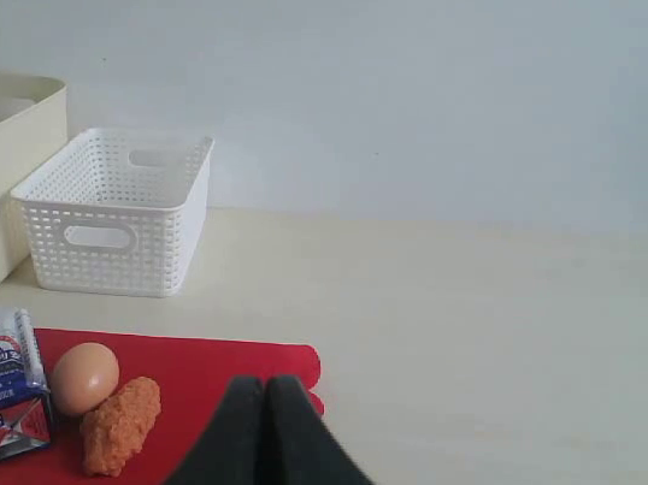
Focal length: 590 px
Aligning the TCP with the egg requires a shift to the left.
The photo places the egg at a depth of 37.4 cm.
